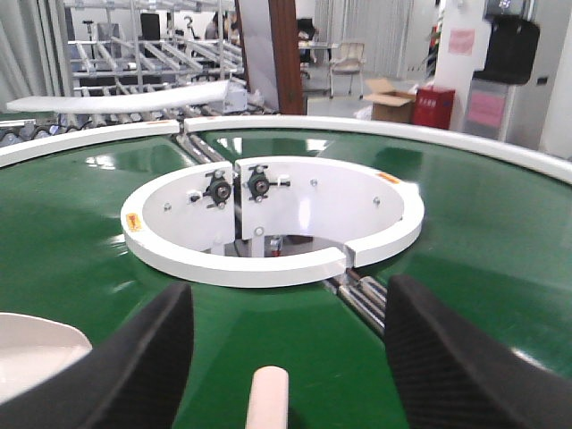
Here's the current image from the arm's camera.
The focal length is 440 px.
Query: Tell me the distance from the camera to the point at [475, 202]. I need it in inches. Answer in a sentence.
Result: It's about 42.1 in away.
Query: What's the distance to the point at [239, 238] from the camera position (inches)? Answer in a sentence.
Result: It's about 49.3 in away.
Query: Report the depth value at the point at [456, 205]. I need it in inches. Tell me briefly.
Result: Around 41.5 in.
Query: Distance between the point at [456, 205] and the point at [290, 16] please
I need it in inches. Tell me briefly.
Result: 52.0 in
Query: The point at [295, 365] or the point at [270, 64]: which one is farther away from the camera? Answer in a sentence.
Result: That's the point at [270, 64].
Query: What depth does the camera see the point at [290, 16] at (inches)? Answer in a sentence.
Result: I'd say 78.6 in.
Query: I want to know how far the point at [295, 365] is from the point at [239, 238]. I need it in inches. Tell me briefly.
Result: ~28.0 in
Query: Find the depth of the point at [399, 410]. I need it in inches. Answer in a sentence.
Result: I'd estimate 19.8 in.
